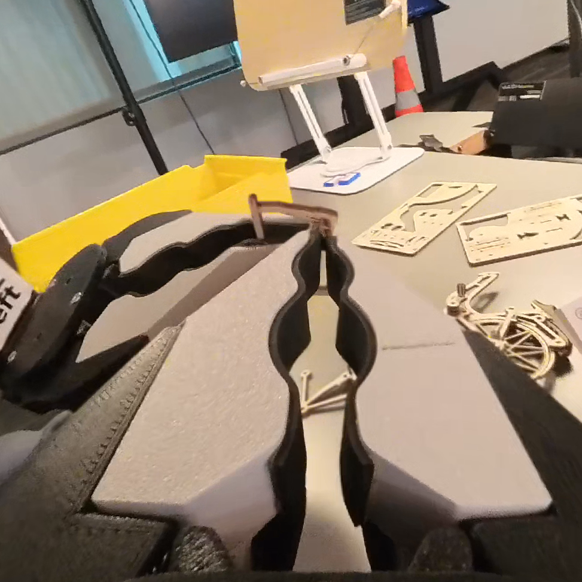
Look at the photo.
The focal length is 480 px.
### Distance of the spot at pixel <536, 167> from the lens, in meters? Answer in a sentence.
Looking through the camera, the spot at pixel <536, 167> is about 0.553m away.

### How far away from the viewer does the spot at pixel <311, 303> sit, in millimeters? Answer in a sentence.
The estimated depth of the spot at pixel <311, 303> from the camera is 458mm.

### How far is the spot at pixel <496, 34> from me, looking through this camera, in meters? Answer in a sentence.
The estimated depth of the spot at pixel <496, 34> from the camera is 3.792m.

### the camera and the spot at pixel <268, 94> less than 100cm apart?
no

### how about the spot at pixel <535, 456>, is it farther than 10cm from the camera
no

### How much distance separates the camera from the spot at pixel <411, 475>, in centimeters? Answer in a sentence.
The spot at pixel <411, 475> lies at roughly 6.8cm from the camera.

